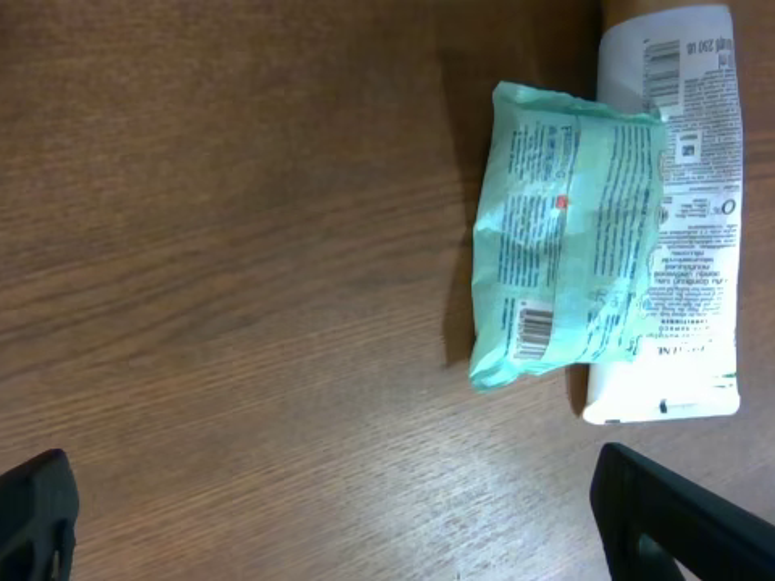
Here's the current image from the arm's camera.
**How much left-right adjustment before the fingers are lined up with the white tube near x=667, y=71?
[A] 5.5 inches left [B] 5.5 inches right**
B

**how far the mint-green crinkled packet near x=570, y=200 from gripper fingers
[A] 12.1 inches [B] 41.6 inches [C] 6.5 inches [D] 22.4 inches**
C

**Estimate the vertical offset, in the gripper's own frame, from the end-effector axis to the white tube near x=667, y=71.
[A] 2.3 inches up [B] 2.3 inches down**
A

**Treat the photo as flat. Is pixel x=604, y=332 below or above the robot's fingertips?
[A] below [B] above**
B

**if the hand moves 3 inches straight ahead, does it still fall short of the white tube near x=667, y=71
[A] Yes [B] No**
A

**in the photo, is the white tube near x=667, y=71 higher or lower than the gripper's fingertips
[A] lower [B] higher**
B

